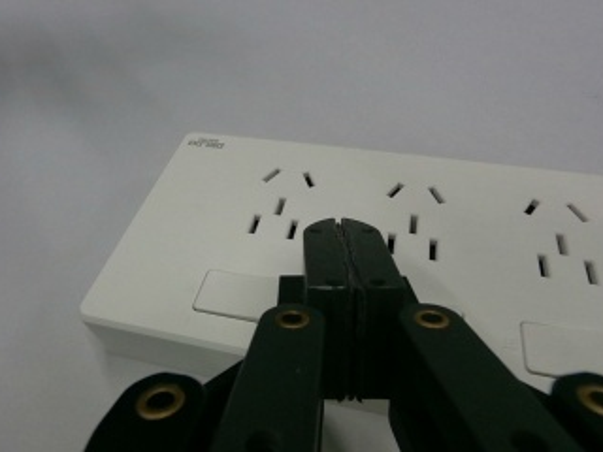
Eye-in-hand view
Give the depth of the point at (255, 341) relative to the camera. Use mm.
Depth: 65 mm.
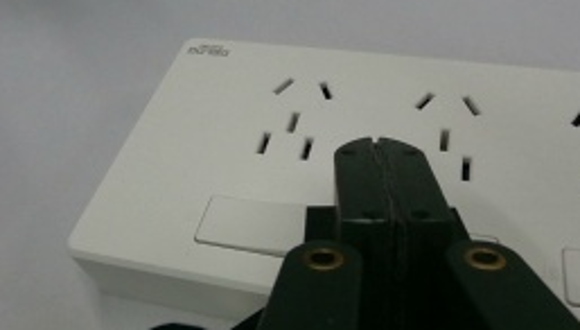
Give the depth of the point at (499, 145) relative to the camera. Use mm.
Depth: 129 mm.
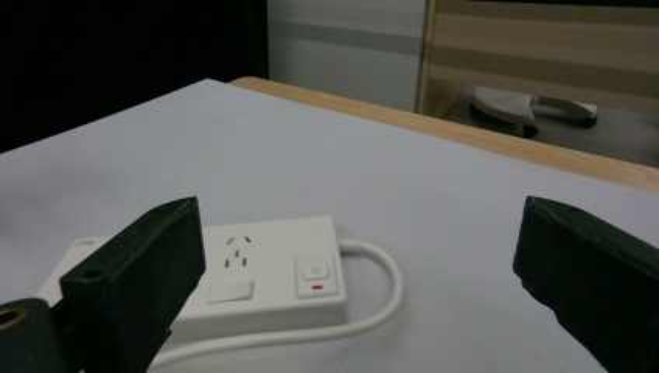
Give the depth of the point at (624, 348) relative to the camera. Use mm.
Depth: 65 mm.
